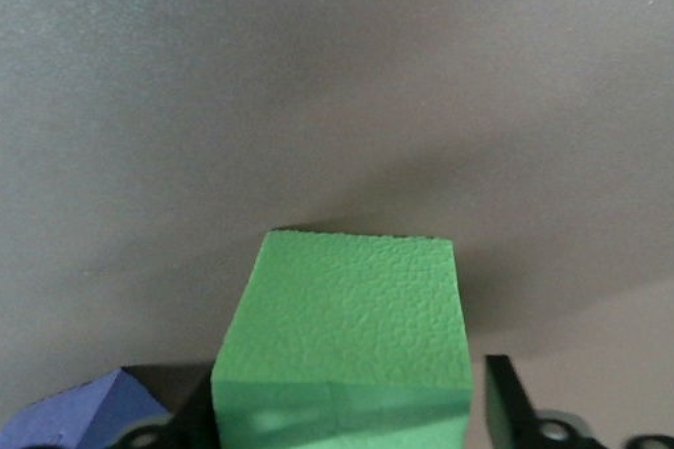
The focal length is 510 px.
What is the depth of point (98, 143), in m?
0.15
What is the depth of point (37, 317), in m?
0.18
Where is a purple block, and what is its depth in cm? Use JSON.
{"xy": [79, 420], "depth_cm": 17.8}
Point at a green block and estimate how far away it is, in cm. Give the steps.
Position in the image: (344, 367)
Edges: (216, 365), (469, 365)
Size in the image = 469 - 216 = 253 px
Real size ≈ 5.8 cm
Depth = focal length · real size / size in the image = 510 · 5.8 / 253 = 11.7 cm
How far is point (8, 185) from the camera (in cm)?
15.6
